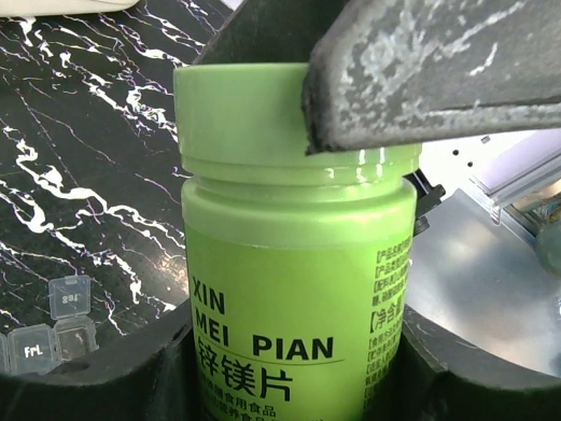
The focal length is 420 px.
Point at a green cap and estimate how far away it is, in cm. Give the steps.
Position in the image: (239, 114)
Edges: (297, 64), (297, 184)
Size in the image = 184 - 64 = 120 px
True size ≈ 1.8 cm
Depth = focal length · true size / size in the image = 420 · 1.8 / 120 = 6.3 cm
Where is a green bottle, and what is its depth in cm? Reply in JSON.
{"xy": [298, 237], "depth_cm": 6.9}
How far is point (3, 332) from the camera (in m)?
0.319
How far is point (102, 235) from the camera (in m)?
0.388
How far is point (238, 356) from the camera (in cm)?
8.1
